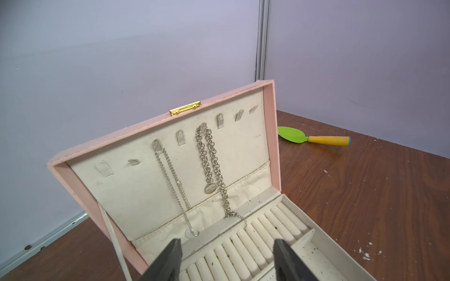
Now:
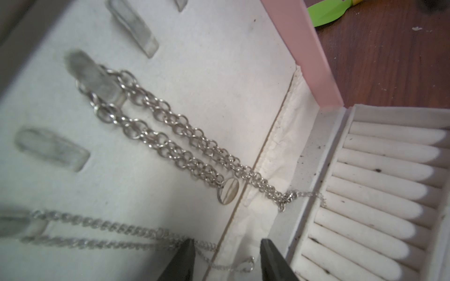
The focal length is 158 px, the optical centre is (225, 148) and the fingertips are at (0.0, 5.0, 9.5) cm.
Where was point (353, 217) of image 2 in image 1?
[253, 240]
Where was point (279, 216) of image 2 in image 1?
[222, 220]
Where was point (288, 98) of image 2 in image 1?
[257, 170]
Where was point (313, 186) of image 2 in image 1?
[246, 216]
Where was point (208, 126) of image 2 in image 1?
[220, 158]
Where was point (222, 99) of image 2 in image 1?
[231, 153]
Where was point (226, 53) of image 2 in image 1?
[242, 140]
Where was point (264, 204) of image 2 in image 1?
[220, 208]
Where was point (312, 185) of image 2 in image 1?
[245, 215]
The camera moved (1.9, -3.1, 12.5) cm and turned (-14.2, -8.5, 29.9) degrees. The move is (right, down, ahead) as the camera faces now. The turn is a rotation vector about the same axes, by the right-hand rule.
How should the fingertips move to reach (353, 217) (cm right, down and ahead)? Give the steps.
Same point in image 1: (253, 240)
Lens distortion: small, but non-square pixels can throw off triangulation
Estimated depth ≈ 11.6 cm
Right of the camera ≈ 9.5 cm
Down from the camera ≈ 4.8 cm
Offset = (right, down, depth) - fingertips = (9.5, 4.8, 11.6) - (0.0, 5.0, 9.5) = (9.5, -0.2, 2.1) cm
Between the fingers? no
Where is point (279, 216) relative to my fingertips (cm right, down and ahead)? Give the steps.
Same point in image 1: (222, 220)
Lens distortion: small
Corrected for the turn = (222, 220) rotated by (14.2, 8.5, -29.9) degrees = (269, 166)
Disparity in y = 166 - 216 = -50 px
Pixels from centre = 166 - 148 = 18 px
Depth = (focal length * move down - pixels from centre * move ahead) / disparity = (158 * (-3.1) - 18 * 12.5) / (-50) = (-489.8 - 225) / (-50) = -714.8 / (-50) = 14.3 cm
Right of the camera ≈ 4.9 cm
Down from the camera ≈ 5.8 cm
Offset = (right, down, depth) - fingertips = (4.9, 5.8, 14.3) - (0.0, 5.0, 9.5) = (4.9, 0.8, 4.8) cm
Between the fingers? no
